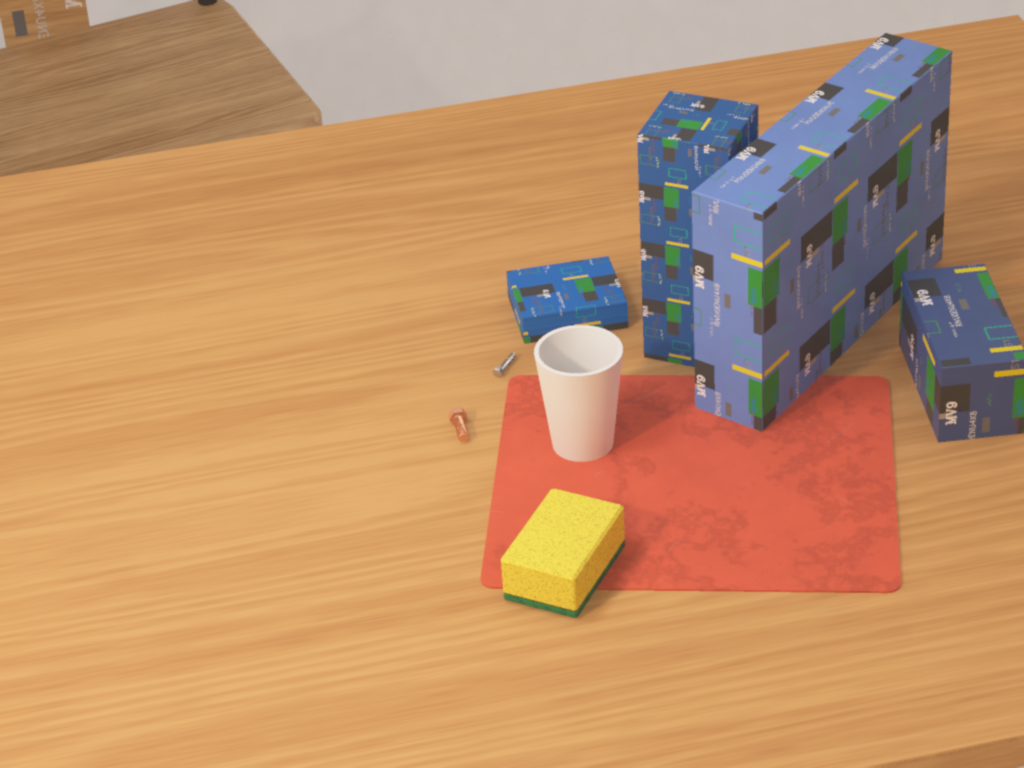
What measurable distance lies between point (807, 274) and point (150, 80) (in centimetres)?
173.5

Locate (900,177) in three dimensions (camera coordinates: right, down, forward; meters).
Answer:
(0.303, -0.161, 2.023)

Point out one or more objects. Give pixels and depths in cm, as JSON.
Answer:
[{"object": "box", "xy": [962, 352], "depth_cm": 191.6}]

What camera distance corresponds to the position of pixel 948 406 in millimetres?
1923

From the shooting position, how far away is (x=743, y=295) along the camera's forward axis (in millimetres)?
1900

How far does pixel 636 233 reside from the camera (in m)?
2.20

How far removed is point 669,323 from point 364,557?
1.067 ft

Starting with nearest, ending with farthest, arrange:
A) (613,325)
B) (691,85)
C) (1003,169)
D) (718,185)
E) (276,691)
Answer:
(276,691)
(718,185)
(613,325)
(1003,169)
(691,85)

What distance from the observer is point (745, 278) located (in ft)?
6.20

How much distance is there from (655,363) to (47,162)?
1488mm

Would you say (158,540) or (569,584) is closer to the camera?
(569,584)

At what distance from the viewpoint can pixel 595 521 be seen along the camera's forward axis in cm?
182.4

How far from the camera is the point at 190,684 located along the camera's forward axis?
1.77 metres

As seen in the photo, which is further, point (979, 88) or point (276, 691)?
point (979, 88)

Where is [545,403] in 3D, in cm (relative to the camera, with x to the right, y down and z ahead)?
(2.5, 1.4, 192.9)

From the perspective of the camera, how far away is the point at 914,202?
206.0 cm

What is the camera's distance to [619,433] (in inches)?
77.57

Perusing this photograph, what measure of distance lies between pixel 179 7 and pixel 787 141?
6.207 feet
